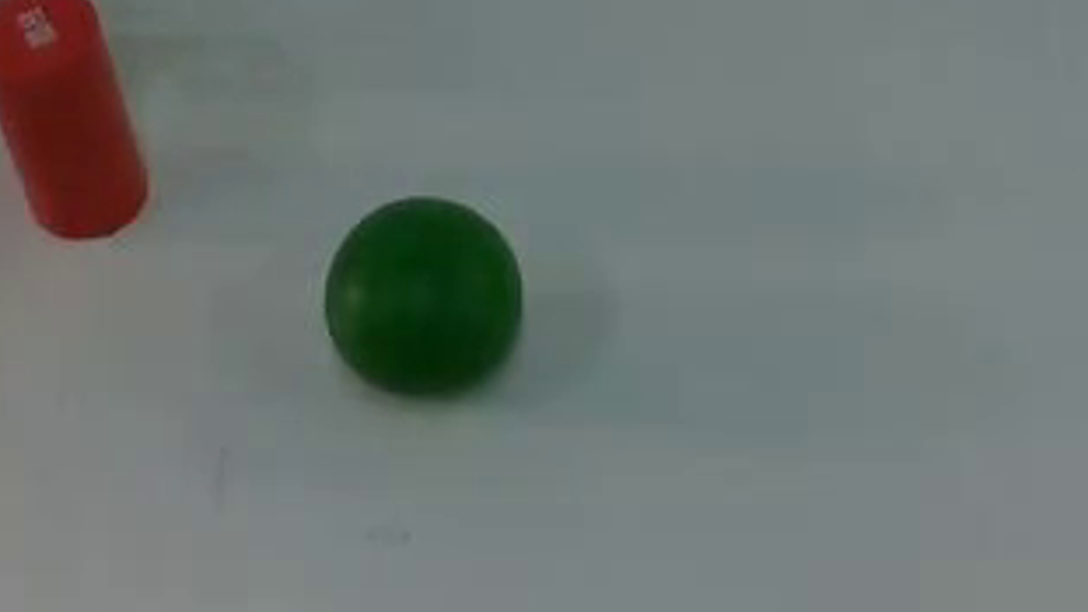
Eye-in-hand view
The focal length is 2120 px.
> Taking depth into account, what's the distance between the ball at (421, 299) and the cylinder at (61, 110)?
9.5 centimeters
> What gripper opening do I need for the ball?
4.3 centimeters
